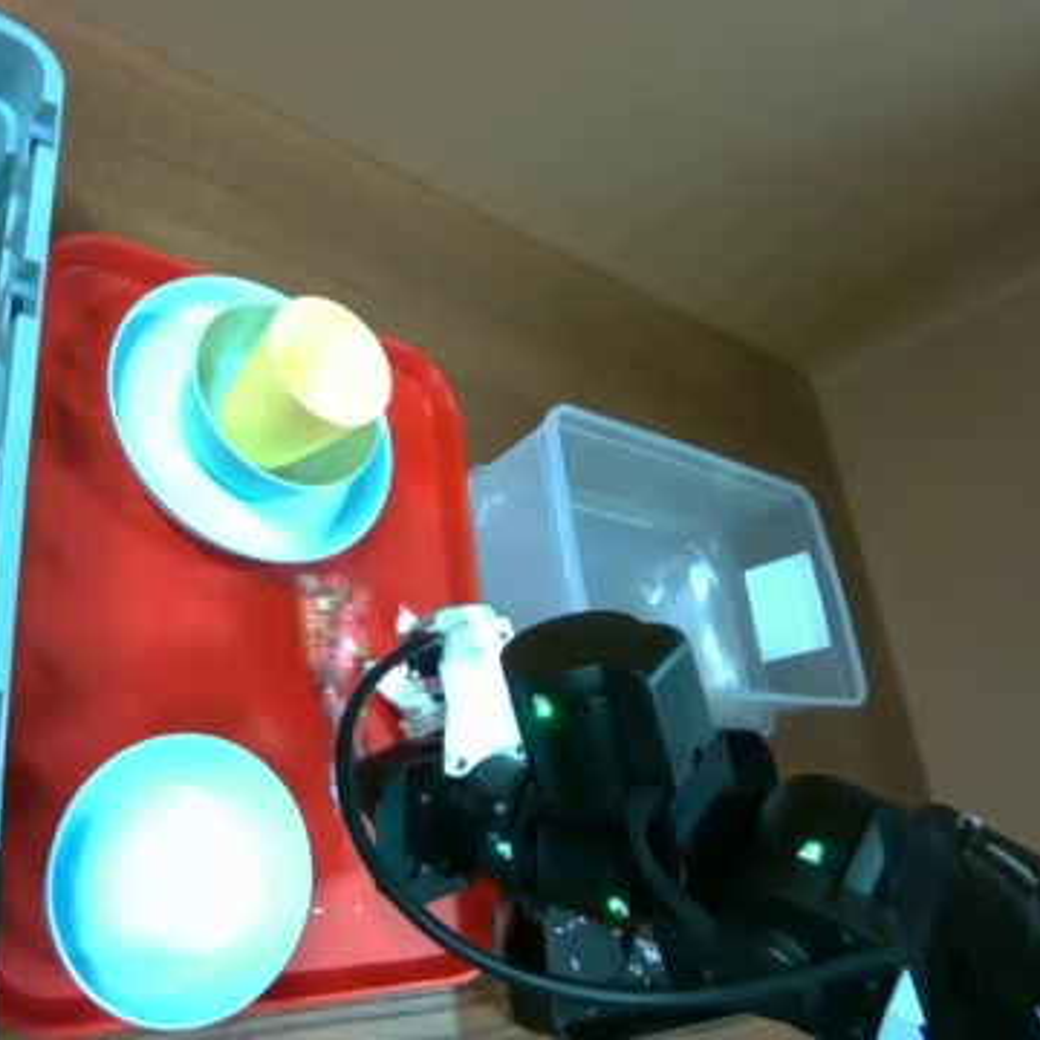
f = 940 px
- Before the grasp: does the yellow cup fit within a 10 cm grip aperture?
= yes
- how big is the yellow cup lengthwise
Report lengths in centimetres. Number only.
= 9.9
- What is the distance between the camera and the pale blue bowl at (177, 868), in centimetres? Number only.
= 42.5
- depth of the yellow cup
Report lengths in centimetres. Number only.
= 48.4
